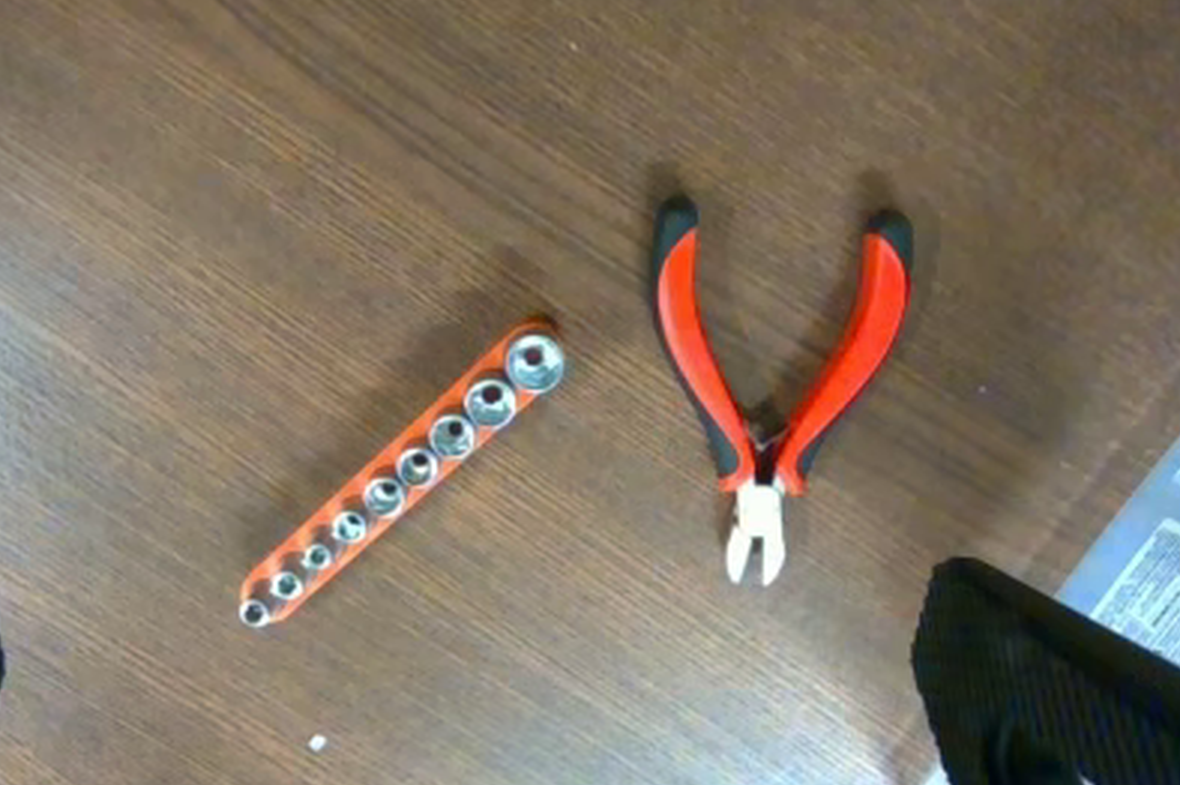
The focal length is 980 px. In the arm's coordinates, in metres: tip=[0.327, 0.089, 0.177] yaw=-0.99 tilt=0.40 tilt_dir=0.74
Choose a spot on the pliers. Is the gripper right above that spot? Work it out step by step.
Pliers: pixel (765, 465)
Going straight down, the gripper lands at: (499, 353)
Gap right in the picture: about 0.075 m
Gap up in the picture: about -0.031 m
Picture right, in the arm's axes = (cos(yaw), sin(yaw)) = (cos(-0.99), sin(-0.99)) = (0.549, -0.836)
Picture up, in the arm's axes = (-sin(yaw), cos(yaw)) = (0.836, 0.549)
Move = gap right * picture right + gap up * picture up = 0.075 * (0.549, -0.836) + (-0.031) * (0.836, 0.549) = (0.015, -0.080) m
Target = tip + move = (0.327, 0.089) + (0.015, -0.080) = (0.342, 0.009) m
Length of the move = sqrt(0.015^2 + (-0.080)^2) = 0.081 m
Lined up (within 0.02 m)? 0.081 >= 0.02, so no
